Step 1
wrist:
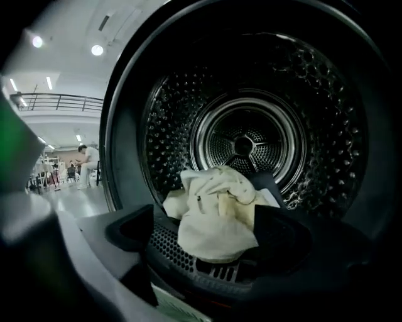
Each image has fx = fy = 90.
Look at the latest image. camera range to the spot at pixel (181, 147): 49 cm.
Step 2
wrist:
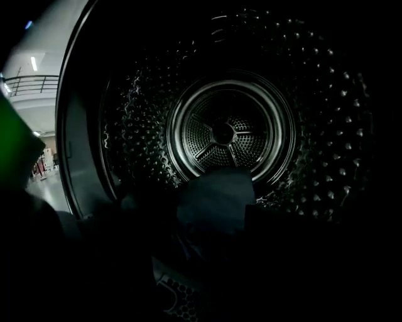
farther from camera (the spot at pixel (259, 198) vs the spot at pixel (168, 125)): The spot at pixel (168, 125).
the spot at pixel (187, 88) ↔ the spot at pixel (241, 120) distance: 29 cm.
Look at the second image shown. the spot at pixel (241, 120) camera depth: 37 cm.
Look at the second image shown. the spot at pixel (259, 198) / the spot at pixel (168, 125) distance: 55 cm.
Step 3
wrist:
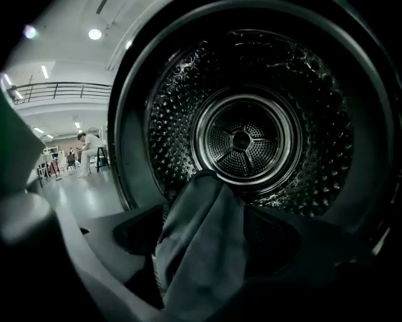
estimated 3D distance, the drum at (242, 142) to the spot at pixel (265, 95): 26 cm.
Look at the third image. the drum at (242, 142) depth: 47 cm.
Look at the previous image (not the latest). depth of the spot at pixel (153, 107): 36 cm.
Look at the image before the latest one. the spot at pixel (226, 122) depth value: 39 cm.
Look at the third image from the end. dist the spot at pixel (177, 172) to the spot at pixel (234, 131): 35 cm.
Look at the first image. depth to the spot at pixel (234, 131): 46 cm.
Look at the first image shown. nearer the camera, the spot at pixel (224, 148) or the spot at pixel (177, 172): The spot at pixel (177, 172).
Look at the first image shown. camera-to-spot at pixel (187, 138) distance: 52 cm.
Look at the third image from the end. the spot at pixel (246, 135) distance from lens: 44 cm.
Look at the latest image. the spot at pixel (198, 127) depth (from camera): 55 cm.
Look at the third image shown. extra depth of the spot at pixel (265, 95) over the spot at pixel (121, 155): 18 cm.
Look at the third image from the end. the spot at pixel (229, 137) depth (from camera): 48 cm.
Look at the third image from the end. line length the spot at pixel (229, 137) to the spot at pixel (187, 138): 23 cm.
